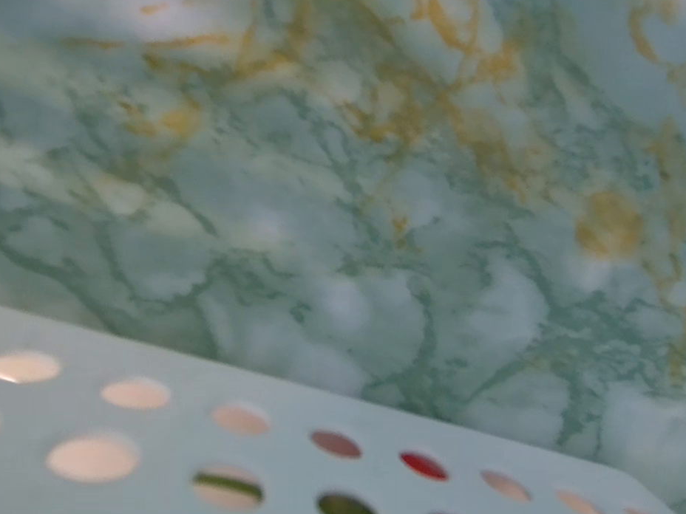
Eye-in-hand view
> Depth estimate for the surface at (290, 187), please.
0.094m
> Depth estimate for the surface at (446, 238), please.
0.100m
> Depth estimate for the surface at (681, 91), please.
0.102m
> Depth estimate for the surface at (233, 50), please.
0.088m
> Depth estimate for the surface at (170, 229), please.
0.092m
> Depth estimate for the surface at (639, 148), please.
0.103m
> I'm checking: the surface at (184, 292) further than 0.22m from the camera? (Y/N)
N
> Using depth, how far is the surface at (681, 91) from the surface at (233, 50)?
0.091m
